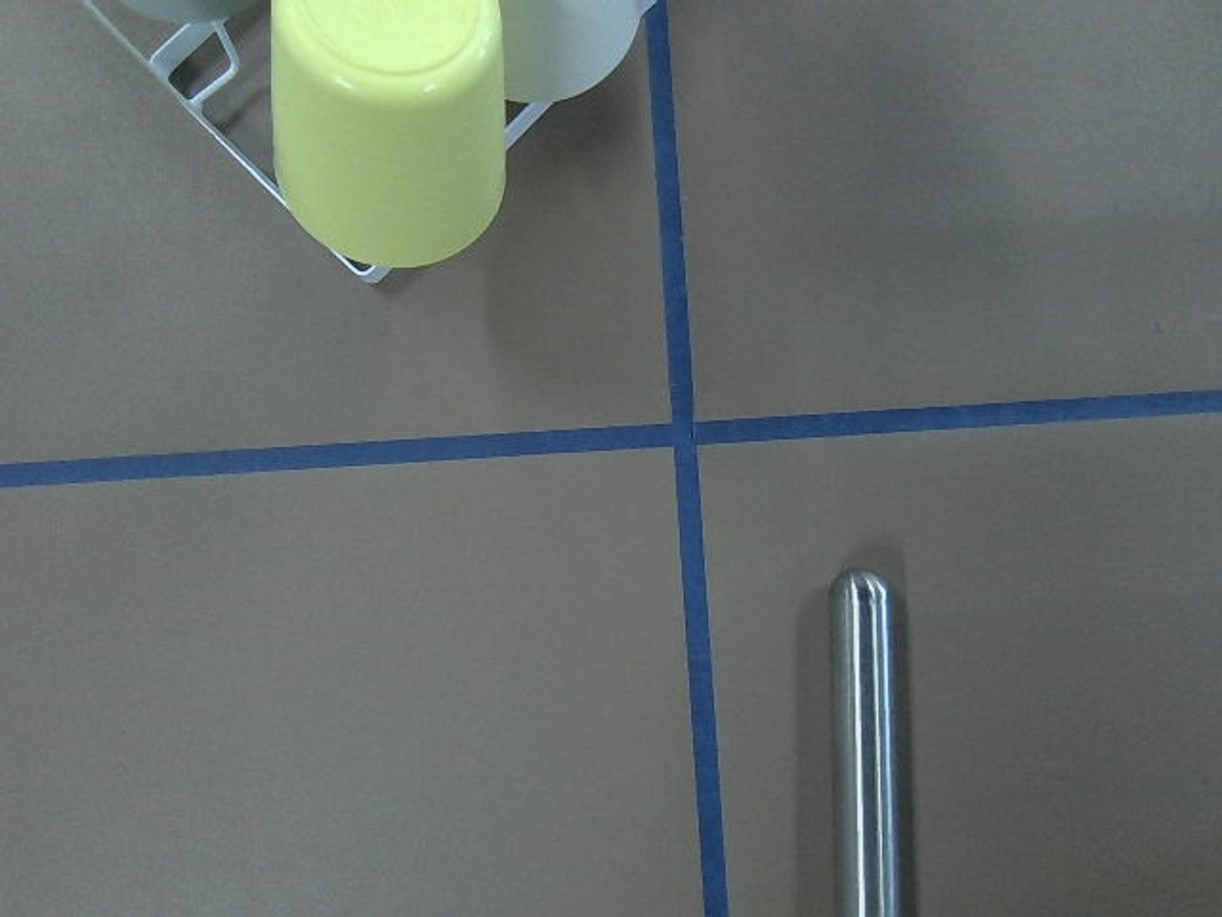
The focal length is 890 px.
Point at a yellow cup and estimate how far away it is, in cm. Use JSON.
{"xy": [388, 86], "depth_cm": 22.2}
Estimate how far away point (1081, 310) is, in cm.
37.7
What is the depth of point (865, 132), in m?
0.381
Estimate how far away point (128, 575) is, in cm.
37.1
